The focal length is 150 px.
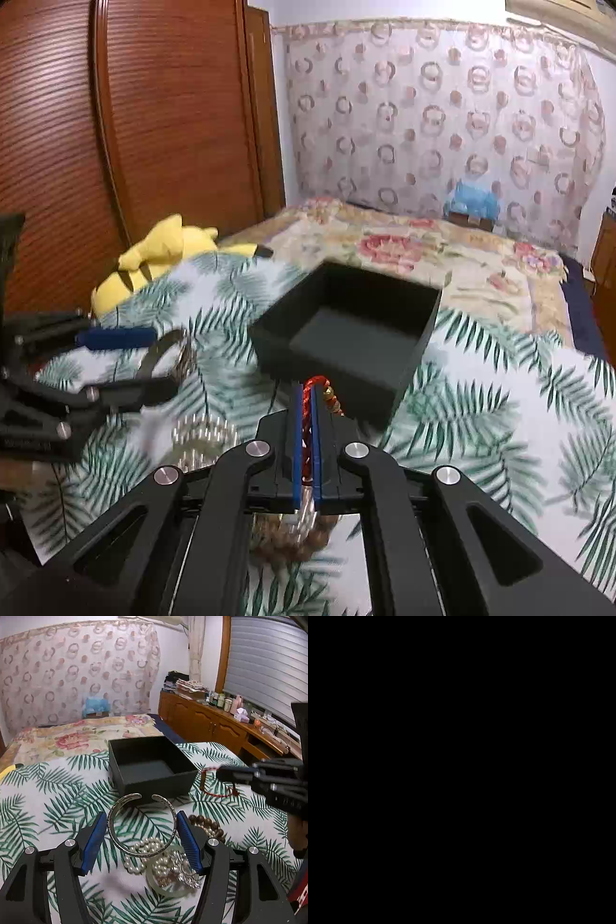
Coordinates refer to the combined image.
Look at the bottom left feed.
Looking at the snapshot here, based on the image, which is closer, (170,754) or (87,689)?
(170,754)

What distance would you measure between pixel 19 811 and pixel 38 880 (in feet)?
0.74

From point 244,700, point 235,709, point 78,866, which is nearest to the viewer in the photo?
point 78,866

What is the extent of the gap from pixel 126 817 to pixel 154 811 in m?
0.05

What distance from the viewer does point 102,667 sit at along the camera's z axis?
1.51 metres

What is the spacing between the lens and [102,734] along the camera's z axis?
3.479ft

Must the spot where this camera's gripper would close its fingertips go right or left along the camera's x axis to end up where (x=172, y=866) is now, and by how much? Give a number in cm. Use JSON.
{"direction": "right", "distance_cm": 3.6}

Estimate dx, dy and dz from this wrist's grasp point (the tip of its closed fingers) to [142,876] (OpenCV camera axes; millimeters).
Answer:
(-1, 90, 17)

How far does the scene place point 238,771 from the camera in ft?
0.47

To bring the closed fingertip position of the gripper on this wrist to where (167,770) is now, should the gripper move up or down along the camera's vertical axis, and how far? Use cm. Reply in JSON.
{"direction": "up", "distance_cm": 4.0}

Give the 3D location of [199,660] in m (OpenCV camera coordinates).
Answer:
(0.696, -1.593, 1.615)

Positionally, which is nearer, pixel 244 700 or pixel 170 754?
pixel 170 754

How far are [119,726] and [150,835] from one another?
3.833 ft

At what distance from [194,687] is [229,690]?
529 millimetres

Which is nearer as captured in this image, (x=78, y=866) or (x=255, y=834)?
(x=78, y=866)

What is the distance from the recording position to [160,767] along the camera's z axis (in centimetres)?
32.0

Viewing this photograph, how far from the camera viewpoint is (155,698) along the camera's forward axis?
2.13 meters

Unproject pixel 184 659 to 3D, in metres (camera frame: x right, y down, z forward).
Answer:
(0.533, -1.771, 1.826)

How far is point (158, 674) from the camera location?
1893 millimetres

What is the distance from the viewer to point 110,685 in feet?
5.61

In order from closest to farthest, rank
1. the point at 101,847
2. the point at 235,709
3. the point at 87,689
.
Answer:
the point at 101,847 < the point at 235,709 < the point at 87,689

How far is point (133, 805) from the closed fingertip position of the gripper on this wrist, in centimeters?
10.7

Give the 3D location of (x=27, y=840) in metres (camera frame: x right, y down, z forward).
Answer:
(-0.188, 0.104, 0.136)

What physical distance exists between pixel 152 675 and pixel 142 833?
2.23m

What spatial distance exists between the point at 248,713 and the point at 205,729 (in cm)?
56.4

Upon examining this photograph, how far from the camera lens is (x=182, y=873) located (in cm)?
14.3

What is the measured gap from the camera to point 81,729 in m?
1.10
